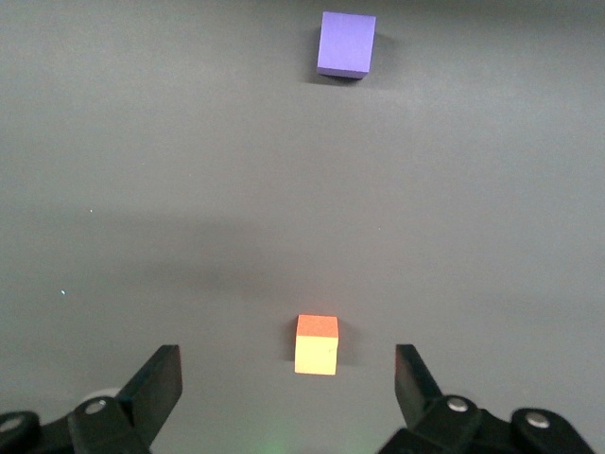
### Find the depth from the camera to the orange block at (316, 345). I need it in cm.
approx. 51.2 cm

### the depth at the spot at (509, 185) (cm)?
approx. 50.3 cm

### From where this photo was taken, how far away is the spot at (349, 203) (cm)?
approx. 51.9 cm

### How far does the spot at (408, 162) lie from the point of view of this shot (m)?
approx. 0.501 m

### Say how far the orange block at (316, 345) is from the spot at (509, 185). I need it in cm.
approx. 34.9 cm

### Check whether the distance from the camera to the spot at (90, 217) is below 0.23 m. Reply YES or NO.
NO

